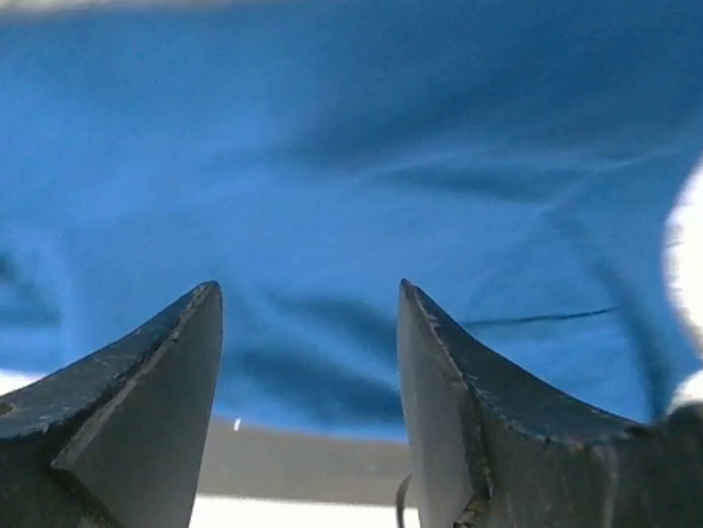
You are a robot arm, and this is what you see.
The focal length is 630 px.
how far is the hand from the navy cloth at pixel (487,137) at the finger tips
Use a full sentence.
Distance from the claw tips to the navy cloth is estimated at 7.5 centimetres.
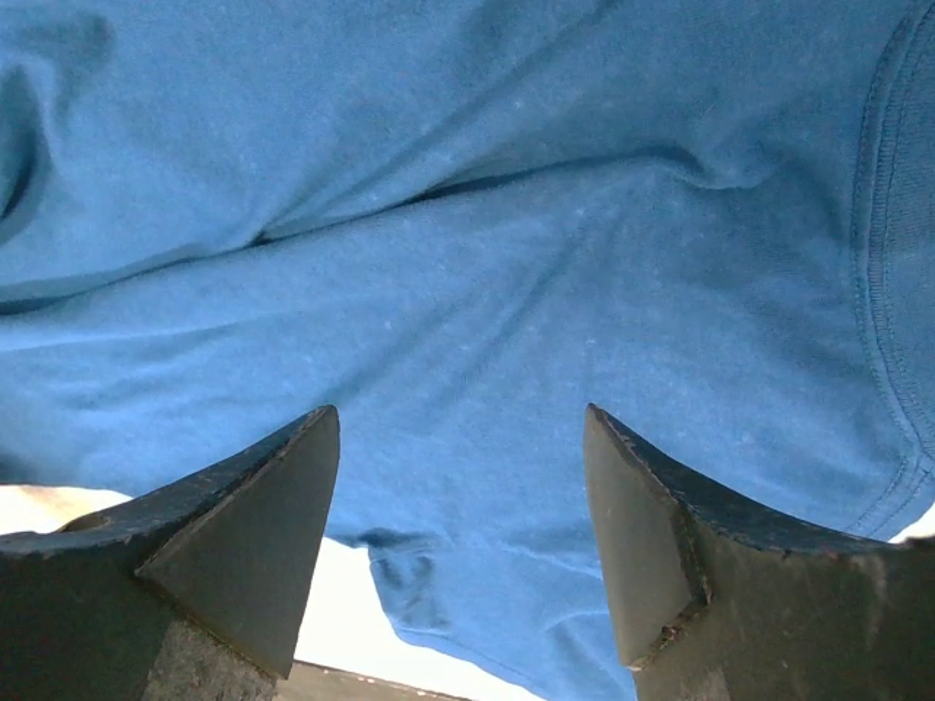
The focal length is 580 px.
how far is the hand from the navy cloth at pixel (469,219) at the finger tips
Use a full sentence.
Distance from the claw tips to the navy cloth is estimated at 7.1 centimetres.
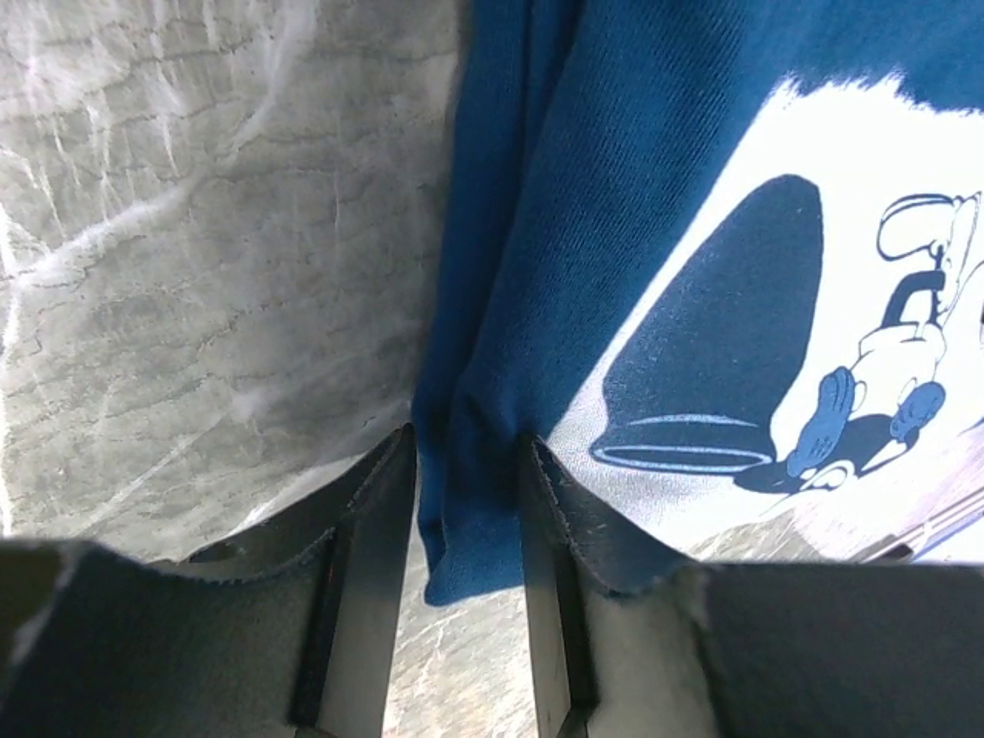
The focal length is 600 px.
how far is the hand from the navy cloth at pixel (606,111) at the finger tips
Use a full sentence.
Distance from the claw tips to the navy cloth is estimated at 8.1 centimetres.
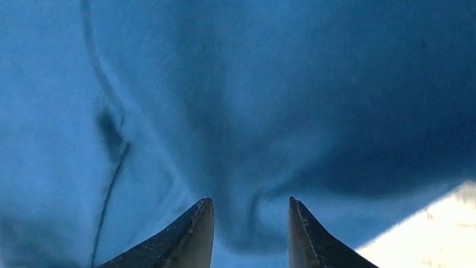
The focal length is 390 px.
how far is the hand from the navy cloth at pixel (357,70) at the finger tips
Use a full sentence.
Distance from the claw tips to the navy cloth is estimated at 6.5 centimetres.
